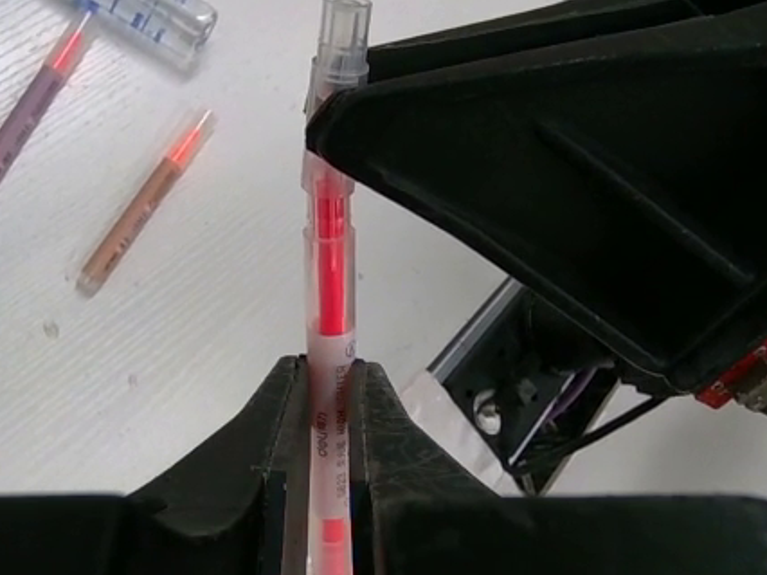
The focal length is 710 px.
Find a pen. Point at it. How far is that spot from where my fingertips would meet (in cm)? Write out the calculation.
Where the fingertips would meet: pixel (335, 375), depth ~ 14.9 cm
Pen: pixel (197, 127), depth ~ 38.9 cm
Ahead = object depth - fingertip depth = 38.9 - 14.9 = 24.0 cm
Right of the fingertips ~ -8.6 cm
Down from the fingertips ~ -11.1 cm
Straight-line distance = sqrt(ahead**2 + right**2 + down**2) = sqrt(24.0**2 + (-8.6)**2 + (-11.1)**2) = 27.8 cm
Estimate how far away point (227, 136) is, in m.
0.40
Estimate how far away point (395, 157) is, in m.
0.12
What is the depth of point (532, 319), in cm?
47.9
